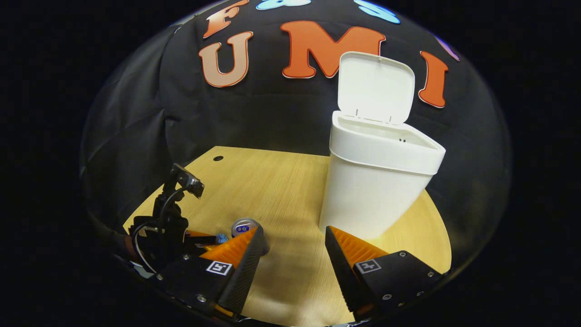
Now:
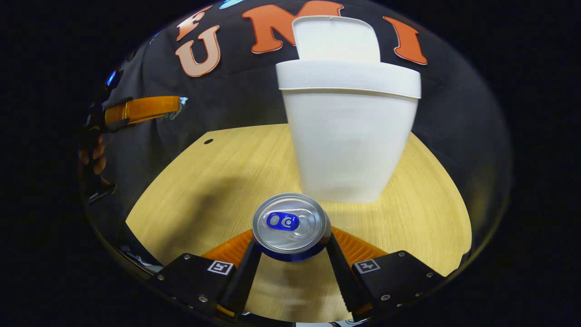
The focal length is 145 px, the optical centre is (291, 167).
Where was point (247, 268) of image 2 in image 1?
on the gripper
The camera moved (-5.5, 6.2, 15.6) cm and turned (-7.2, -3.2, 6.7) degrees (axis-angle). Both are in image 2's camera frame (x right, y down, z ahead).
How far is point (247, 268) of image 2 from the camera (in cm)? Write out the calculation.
Same point in image 1: it moves with the camera, so can't triangulate
Depth by eye ≈ 7.5 cm
